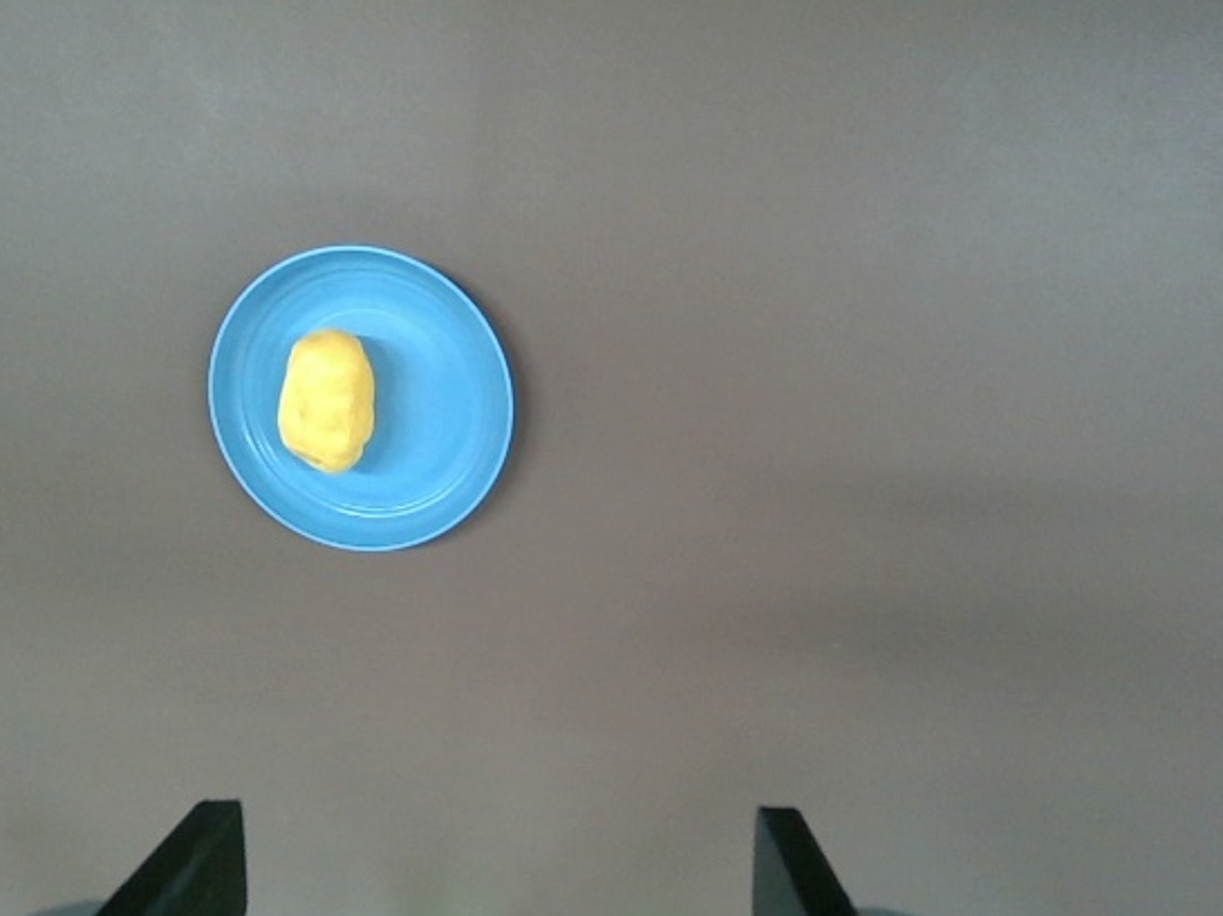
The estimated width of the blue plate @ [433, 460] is 7.9 inches.
